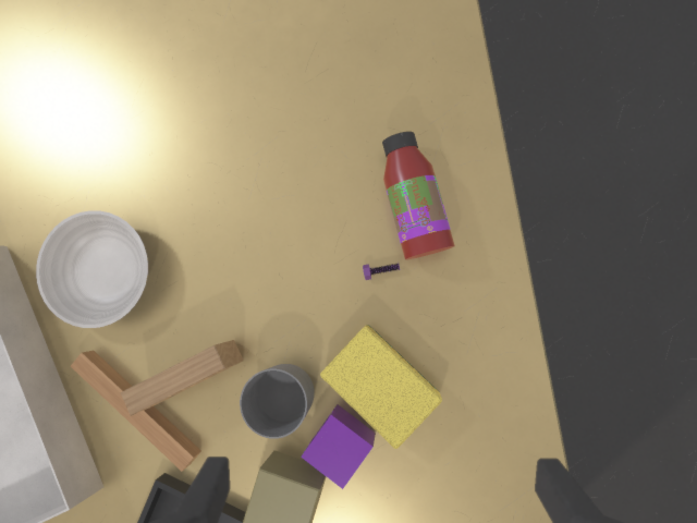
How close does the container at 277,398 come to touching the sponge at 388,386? 14 millimetres.
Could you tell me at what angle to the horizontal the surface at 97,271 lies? 0°.
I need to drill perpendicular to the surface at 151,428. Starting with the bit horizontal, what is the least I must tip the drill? 89°.
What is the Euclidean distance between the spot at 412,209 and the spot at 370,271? 72 millimetres.
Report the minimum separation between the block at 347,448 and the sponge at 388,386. 8 millimetres.
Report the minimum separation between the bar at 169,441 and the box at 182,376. 6 millimetres.
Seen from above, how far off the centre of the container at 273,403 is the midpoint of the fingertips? 108 millimetres.
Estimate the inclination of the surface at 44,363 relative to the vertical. 0°.
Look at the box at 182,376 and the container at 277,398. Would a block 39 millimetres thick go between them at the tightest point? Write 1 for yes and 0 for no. 0
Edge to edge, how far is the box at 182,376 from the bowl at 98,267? 62 millimetres.
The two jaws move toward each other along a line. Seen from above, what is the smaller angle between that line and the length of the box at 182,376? 27°.
